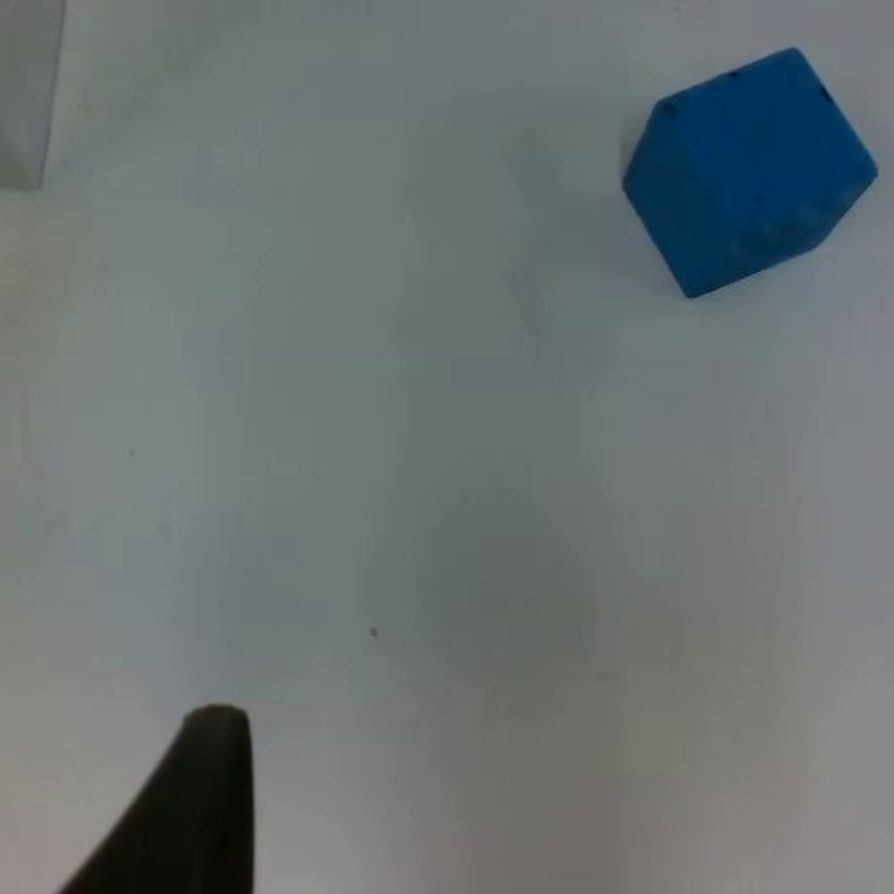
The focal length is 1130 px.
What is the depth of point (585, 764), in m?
0.346
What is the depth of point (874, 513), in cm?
36.3
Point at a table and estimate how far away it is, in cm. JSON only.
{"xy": [321, 485], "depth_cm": 37.6}
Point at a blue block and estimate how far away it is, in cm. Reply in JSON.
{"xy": [749, 172], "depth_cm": 34.5}
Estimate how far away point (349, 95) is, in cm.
42.0
